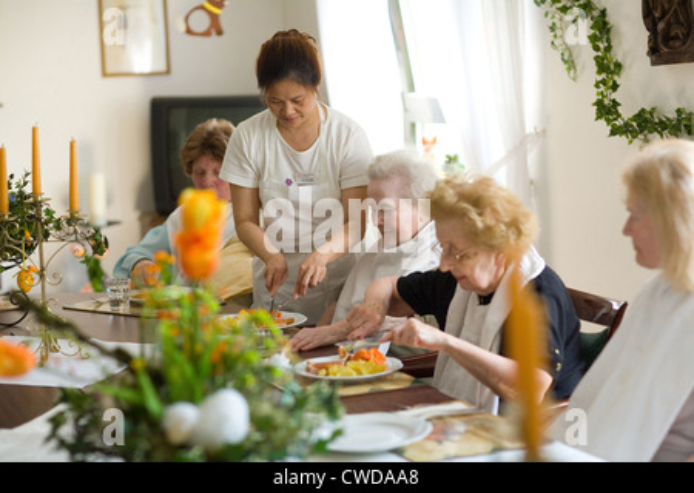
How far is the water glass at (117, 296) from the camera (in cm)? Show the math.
Endpoints: (117, 278), (117, 311)
Real size ≈ 11.1 cm
Apparent size = 311 - 278 = 33 px
Focal length ≈ 910 px
Distance from the camera = focal length * real size / apparent size = 910 * 11.1 / 33 = 306.1 cm
